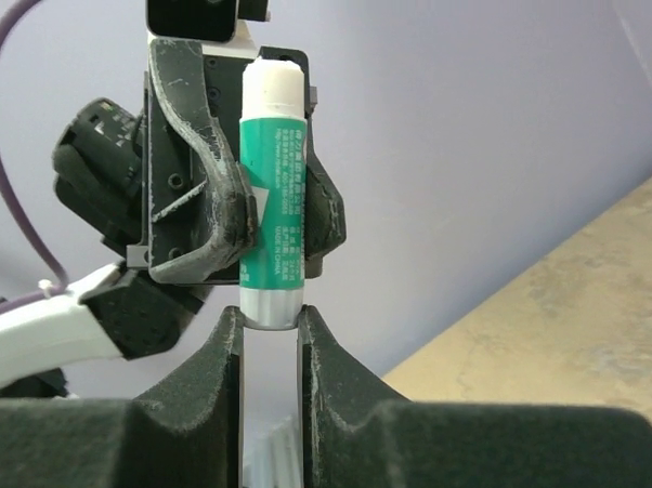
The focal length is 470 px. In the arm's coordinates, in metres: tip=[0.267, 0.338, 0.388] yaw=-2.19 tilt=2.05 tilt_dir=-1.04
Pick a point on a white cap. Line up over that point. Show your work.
White cap: pixel (273, 76)
Where the gripper would land: (271, 349)
Gap right in the picture ~ 0.051 m
Gap up in the picture ~ -0.001 m
Picture right, in the arm's axes = (cos(yaw), sin(yaw)) = (cos(-2.19), sin(-2.19)) = (-0.580, -0.814)
Picture up, in the arm's axes = (-sin(yaw), cos(yaw)) = (0.814, -0.580)
Move = gap right * picture right + gap up * picture up = 0.051 * (-0.580, -0.814) + (-0.001) * (0.814, -0.580) = (-0.030, -0.041) m
Target = tip + move = (0.267, 0.338) + (-0.030, -0.041) = (0.237, 0.297) m
Length of the move = sqrt((-0.030)**2 + (-0.041)**2) = 0.051 m
Lined up before moving (within 0.02 m)? 0.051 >= 0.02, so no
